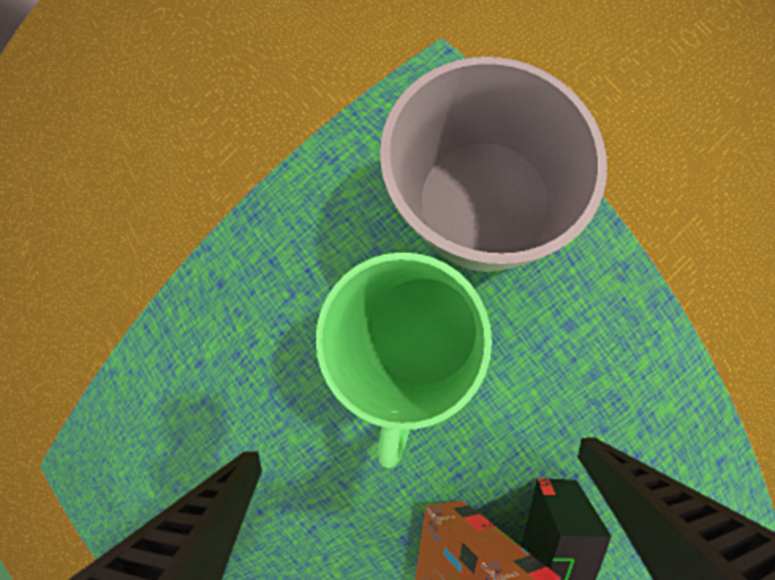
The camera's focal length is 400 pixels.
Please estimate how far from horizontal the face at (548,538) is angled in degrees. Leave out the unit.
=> 90
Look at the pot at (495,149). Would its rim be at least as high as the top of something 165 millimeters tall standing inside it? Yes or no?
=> No.
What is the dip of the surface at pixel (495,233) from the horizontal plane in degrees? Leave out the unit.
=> 0
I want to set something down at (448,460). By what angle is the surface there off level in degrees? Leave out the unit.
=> 0
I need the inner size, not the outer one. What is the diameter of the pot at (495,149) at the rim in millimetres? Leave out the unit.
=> 101
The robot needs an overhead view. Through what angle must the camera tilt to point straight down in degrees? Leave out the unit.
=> 11
